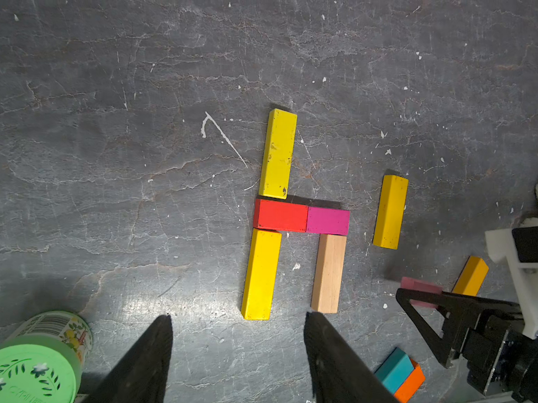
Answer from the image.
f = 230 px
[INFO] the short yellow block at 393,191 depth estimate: 31 cm
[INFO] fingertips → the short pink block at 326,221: 21 cm
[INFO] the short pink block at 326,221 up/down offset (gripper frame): 6 cm down
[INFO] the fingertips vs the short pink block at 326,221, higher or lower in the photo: lower
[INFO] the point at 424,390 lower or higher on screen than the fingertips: lower
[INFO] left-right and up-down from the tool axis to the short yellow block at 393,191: 20 cm right and 4 cm down
